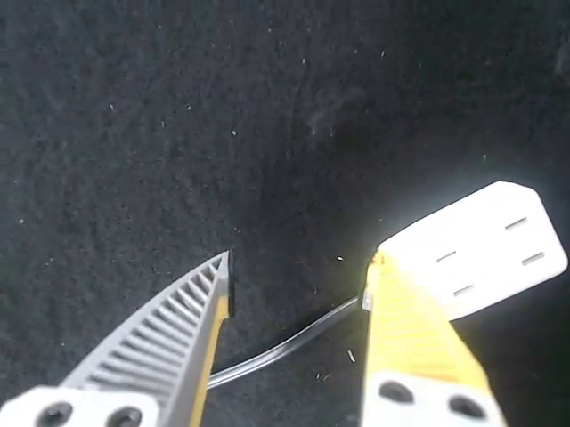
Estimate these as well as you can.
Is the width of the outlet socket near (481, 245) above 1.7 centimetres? Yes.
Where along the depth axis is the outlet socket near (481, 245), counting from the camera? About 0.123 metres.
